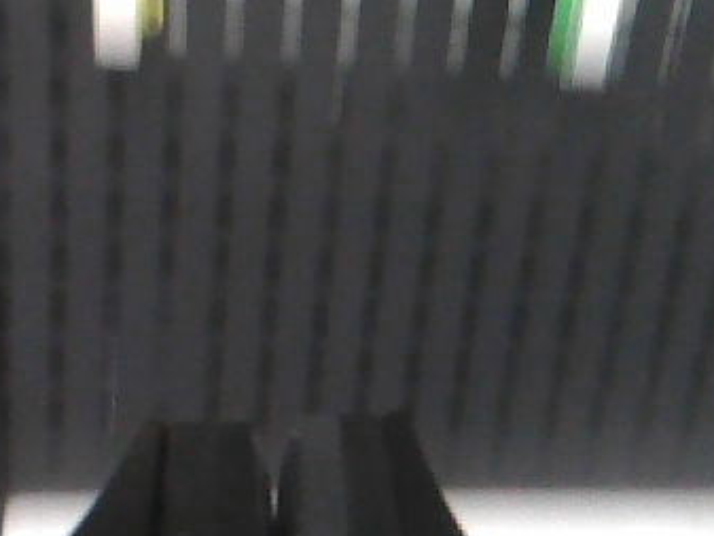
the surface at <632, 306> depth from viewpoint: 34.0cm.
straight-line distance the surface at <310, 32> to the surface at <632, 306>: 13.5cm.
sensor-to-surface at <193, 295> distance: 31.3cm.
